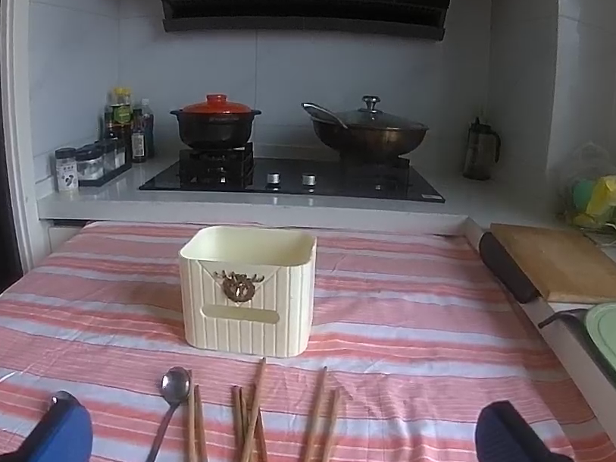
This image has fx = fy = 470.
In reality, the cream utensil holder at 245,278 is 160 millimeters wide.
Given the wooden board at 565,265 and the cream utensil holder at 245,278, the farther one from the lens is the wooden board.
